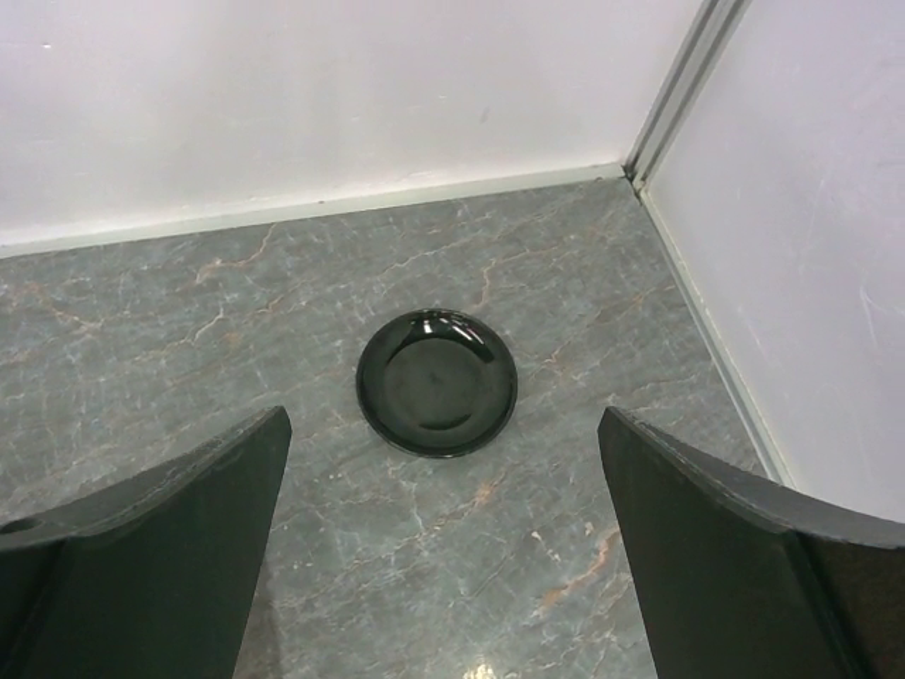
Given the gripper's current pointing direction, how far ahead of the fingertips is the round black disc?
Approx. 234 mm.

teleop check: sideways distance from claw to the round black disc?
11 mm to the left.

